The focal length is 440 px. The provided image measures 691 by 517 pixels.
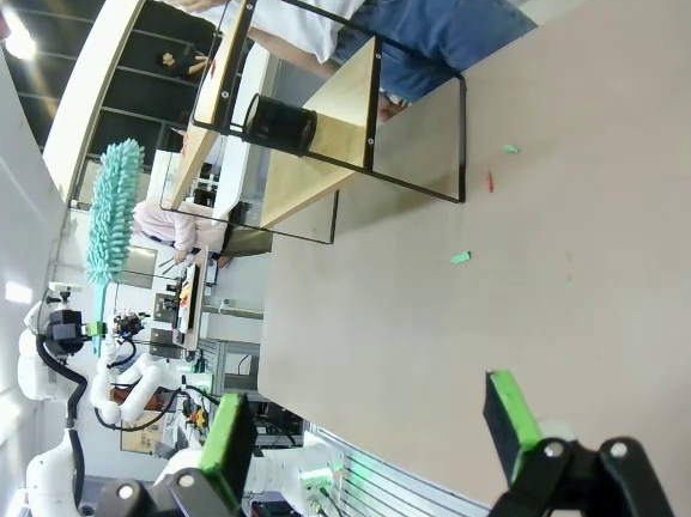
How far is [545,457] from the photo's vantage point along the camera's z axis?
0.322ft

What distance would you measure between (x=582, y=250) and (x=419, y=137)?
1.137ft

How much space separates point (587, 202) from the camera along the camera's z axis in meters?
0.394

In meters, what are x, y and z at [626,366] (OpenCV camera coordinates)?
(0.239, 0.092, 0.311)

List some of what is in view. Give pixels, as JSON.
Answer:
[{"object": "shelf", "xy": [332, 151]}]

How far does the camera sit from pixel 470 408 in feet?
1.626

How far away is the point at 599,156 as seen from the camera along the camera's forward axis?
37.7 cm

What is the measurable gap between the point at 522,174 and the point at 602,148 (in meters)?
0.111

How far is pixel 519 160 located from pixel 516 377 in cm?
24.6

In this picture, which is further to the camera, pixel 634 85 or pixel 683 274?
pixel 634 85

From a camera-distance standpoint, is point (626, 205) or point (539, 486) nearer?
point (539, 486)

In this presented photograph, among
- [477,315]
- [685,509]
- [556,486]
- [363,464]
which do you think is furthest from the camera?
[363,464]

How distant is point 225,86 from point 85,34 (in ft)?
14.808

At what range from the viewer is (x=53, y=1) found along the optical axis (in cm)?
325.8

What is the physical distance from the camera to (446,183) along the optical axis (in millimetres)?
581

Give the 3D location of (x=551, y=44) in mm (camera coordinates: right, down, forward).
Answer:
(245, -256, 439)

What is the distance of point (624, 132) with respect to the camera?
35.0 centimetres

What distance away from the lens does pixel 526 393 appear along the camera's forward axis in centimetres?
41.4
